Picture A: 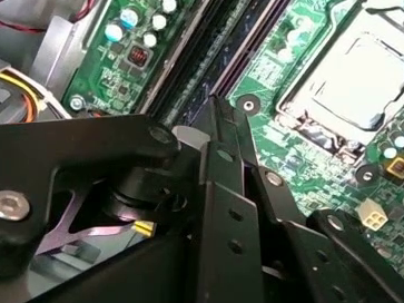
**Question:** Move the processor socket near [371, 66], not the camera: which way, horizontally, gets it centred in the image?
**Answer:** Left

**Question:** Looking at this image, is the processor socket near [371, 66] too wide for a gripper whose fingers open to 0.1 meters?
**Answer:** No

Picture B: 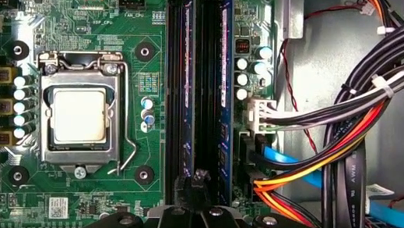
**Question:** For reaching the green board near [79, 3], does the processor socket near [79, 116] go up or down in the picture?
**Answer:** Up

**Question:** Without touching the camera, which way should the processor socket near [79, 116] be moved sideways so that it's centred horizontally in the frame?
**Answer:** Right

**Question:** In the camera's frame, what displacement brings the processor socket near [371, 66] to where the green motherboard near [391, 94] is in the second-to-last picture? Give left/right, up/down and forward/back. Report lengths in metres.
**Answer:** 0.012 meters to the right; 0.012 meters down; 0.005 meters forward

